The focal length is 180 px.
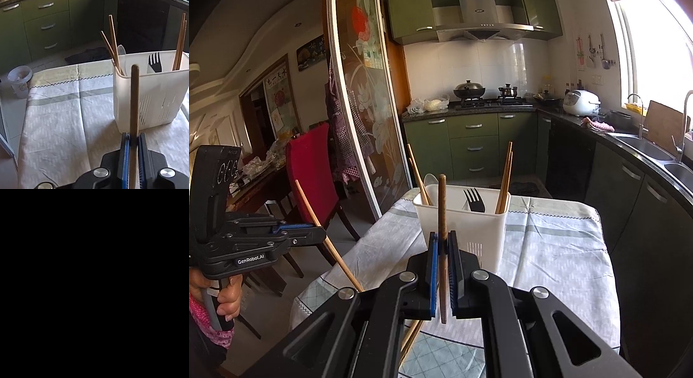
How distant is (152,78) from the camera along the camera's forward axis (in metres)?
0.265

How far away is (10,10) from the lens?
136.1 centimetres

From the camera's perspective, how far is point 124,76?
260 mm

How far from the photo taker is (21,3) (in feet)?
4.499

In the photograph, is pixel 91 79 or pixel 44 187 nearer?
pixel 44 187

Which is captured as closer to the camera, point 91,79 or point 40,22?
point 91,79

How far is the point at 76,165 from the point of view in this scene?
0.329m

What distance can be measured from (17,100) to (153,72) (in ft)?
4.824

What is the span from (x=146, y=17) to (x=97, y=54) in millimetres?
777

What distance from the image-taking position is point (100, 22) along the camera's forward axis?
1.928m

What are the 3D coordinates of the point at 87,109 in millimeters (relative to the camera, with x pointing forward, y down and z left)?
(433, 36, 17)

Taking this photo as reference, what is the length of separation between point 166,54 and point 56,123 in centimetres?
28.5

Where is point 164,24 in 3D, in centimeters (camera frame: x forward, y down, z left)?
(116.4, -52.2, -49.7)

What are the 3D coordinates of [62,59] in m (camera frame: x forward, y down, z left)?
(1.958, -0.393, 0.373)

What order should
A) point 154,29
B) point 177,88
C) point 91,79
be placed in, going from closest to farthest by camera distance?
point 177,88 < point 91,79 < point 154,29

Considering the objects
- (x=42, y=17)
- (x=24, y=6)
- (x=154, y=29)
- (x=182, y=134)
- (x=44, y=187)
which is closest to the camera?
(x=44, y=187)

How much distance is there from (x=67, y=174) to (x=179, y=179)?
11.41 inches

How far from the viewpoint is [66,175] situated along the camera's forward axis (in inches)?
12.34

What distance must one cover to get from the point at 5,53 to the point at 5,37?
0.168m

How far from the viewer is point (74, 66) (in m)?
0.570

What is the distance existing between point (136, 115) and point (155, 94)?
7.21 inches

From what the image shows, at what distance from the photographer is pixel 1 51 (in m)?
1.562

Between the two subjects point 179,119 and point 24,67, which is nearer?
point 179,119
